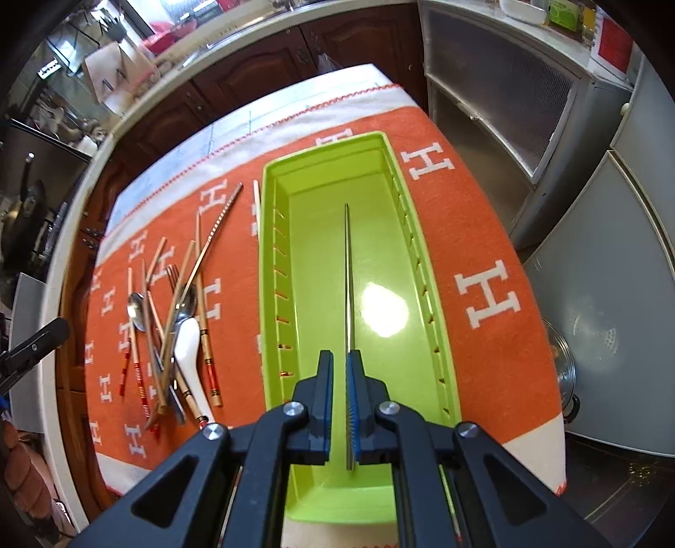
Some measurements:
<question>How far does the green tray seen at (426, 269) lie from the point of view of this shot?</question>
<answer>The estimated depth of the green tray seen at (426, 269) from the camera is 153 mm.</answer>
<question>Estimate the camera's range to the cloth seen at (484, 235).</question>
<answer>From the viewpoint of this photo, the cloth seen at (484, 235) is 194 mm away.</answer>
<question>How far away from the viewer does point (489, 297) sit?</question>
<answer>The camera's distance to point (489, 297) comes out to 178 mm.</answer>
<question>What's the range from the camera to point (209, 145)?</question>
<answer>In this image, the depth of point (209, 145) is roughly 363 mm.</answer>
